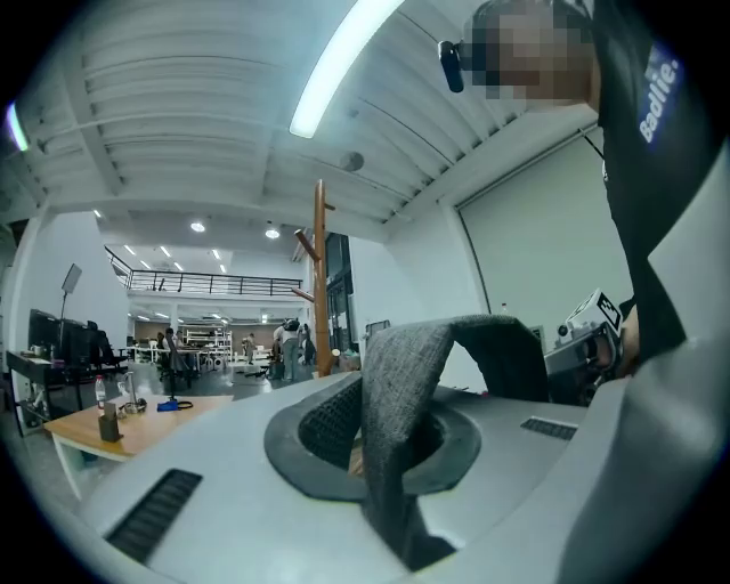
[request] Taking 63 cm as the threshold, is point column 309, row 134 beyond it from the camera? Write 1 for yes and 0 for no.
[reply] 1
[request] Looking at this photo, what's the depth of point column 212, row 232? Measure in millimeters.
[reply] 4915 mm
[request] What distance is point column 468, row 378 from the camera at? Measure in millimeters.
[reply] 1543 mm
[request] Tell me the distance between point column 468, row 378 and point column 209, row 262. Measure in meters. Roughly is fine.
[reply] 8.40 m
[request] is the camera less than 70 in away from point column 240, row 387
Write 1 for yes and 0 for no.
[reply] 0
